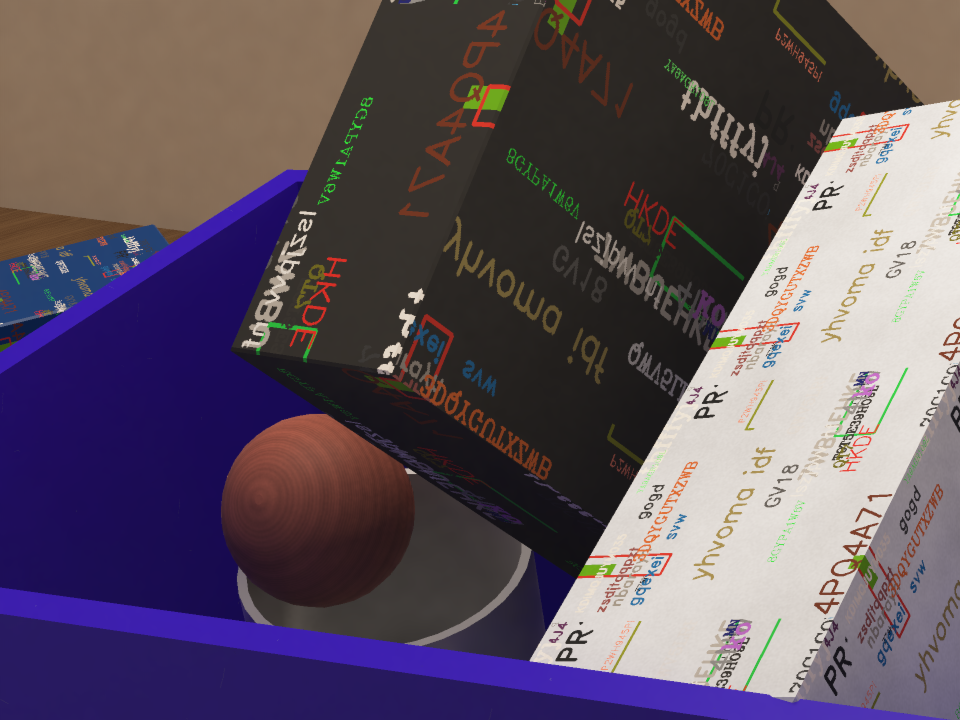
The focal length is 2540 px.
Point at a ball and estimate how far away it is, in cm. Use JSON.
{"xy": [316, 512], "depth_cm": 75.0}
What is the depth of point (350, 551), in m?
0.76
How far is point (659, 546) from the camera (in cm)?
57.3
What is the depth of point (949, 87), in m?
3.45
